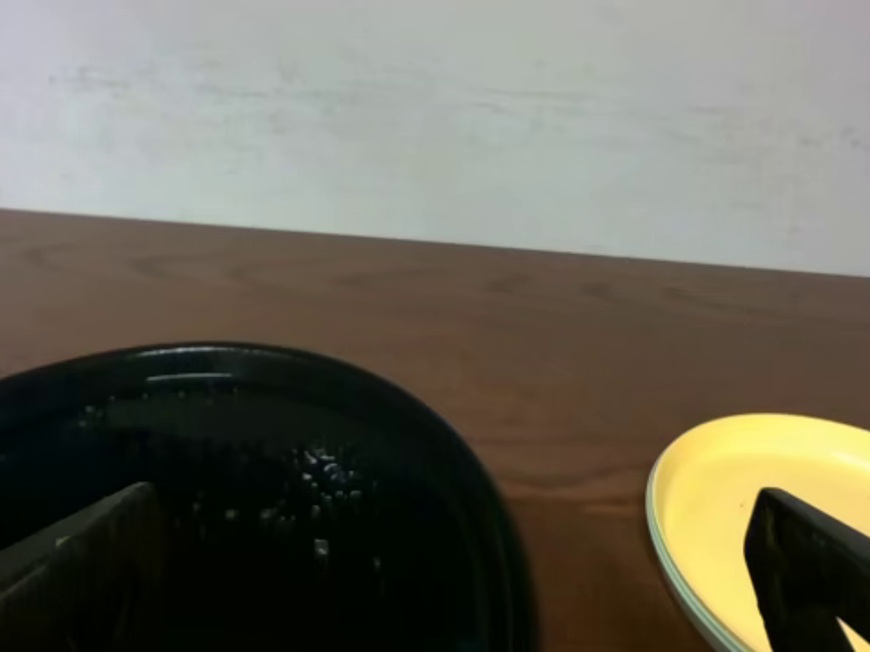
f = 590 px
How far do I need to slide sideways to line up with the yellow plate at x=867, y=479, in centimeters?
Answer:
right 23.6
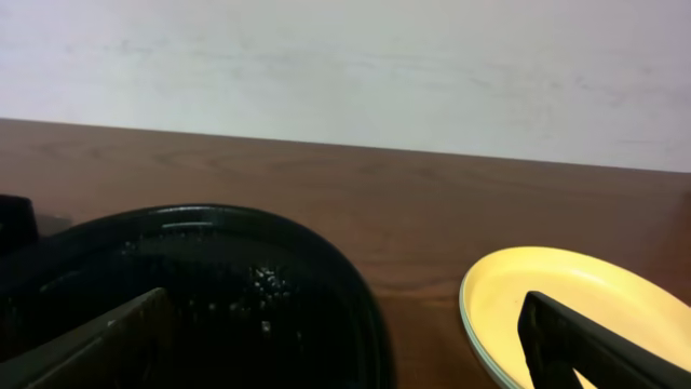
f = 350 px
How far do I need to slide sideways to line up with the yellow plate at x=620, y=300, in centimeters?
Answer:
right 25.2
